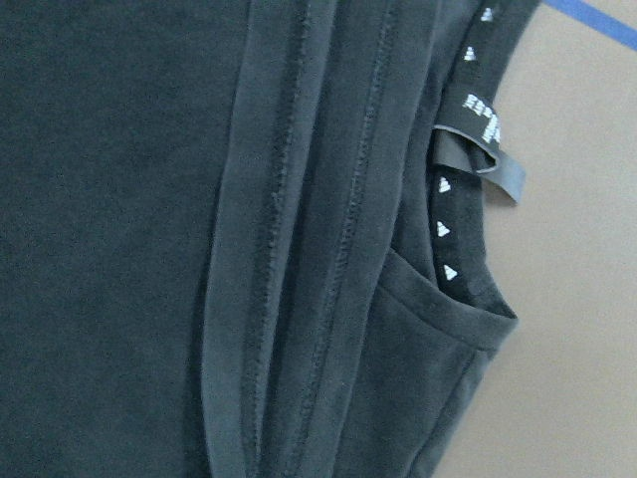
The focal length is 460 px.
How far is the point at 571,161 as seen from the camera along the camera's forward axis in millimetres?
227

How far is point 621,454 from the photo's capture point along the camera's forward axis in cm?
24.9

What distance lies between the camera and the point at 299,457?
0.593 feet

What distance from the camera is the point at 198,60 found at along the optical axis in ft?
0.533

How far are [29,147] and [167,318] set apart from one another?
0.071 meters

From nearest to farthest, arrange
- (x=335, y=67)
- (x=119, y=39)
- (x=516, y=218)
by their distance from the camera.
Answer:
(x=119, y=39) < (x=335, y=67) < (x=516, y=218)

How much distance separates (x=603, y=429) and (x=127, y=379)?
239mm

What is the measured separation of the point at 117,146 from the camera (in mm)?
156

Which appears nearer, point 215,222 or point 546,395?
point 215,222

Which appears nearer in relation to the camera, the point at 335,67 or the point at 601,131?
the point at 335,67

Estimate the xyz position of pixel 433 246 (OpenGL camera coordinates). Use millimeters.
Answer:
(50, -4, -203)

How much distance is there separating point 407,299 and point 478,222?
0.156 feet

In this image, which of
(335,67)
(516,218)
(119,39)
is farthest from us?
(516,218)

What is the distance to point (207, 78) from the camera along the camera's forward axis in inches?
6.44

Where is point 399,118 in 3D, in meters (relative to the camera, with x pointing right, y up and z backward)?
(0.032, 0.048, -0.183)

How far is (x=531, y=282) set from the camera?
0.731ft

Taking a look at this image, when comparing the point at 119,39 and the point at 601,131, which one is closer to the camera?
the point at 119,39

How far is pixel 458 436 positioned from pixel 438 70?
0.166 meters

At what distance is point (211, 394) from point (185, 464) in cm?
2.7

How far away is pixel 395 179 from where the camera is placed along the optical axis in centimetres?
18.4

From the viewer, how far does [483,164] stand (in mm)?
192

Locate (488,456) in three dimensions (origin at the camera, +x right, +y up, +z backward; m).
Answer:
(0.080, -0.105, -0.220)

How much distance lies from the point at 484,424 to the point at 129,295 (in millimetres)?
170
